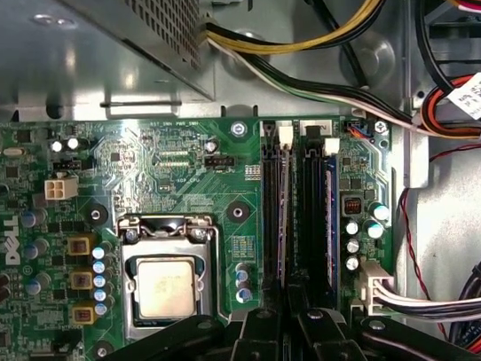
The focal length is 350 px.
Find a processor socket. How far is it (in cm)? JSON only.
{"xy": [166, 280], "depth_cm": 18.1}
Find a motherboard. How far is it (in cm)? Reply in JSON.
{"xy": [121, 228], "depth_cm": 18.3}
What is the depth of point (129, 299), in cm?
18.2
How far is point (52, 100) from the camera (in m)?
0.165
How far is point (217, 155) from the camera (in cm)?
18.3
